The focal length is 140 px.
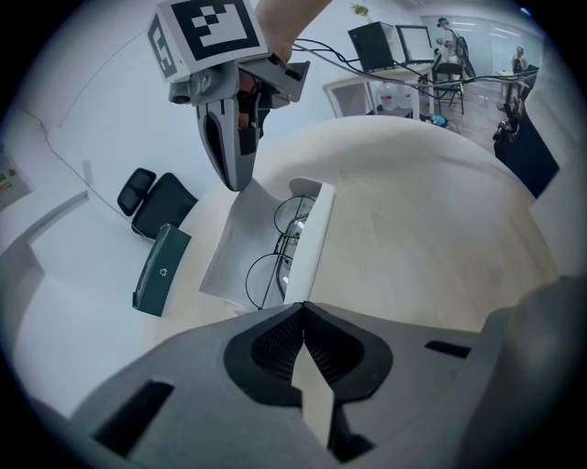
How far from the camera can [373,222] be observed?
0.129 m

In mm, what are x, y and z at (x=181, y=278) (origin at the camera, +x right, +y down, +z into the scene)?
(-283, 106, 271)

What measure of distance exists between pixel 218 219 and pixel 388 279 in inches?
13.63

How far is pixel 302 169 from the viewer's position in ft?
0.796

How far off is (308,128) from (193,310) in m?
0.540

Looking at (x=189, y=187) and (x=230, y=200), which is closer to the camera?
(x=230, y=200)

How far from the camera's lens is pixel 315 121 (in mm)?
1267

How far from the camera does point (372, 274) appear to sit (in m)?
0.106

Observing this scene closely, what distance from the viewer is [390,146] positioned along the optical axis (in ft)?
0.567

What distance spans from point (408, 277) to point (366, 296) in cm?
3.8

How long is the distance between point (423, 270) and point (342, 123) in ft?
1.229

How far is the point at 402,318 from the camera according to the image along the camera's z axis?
79 millimetres

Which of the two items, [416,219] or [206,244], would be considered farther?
[206,244]

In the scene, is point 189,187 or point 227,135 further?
point 189,187

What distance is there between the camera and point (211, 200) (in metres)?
0.429

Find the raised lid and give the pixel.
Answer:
[231,245]

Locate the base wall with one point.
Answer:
(311, 233)

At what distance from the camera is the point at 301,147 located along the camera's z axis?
0.304 metres

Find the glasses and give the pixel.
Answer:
(275, 252)

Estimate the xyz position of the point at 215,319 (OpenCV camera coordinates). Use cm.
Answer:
(-11.4, 11.8, 15.9)
